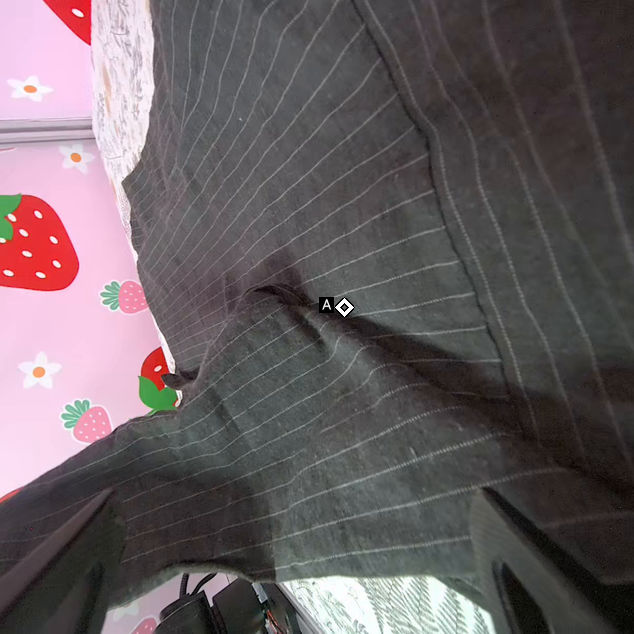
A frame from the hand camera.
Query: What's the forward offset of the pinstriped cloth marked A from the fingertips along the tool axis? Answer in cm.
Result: About 9.0 cm
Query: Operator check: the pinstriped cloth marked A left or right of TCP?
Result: Right
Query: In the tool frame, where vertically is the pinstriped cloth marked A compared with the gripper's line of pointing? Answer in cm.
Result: Up: 1.1 cm
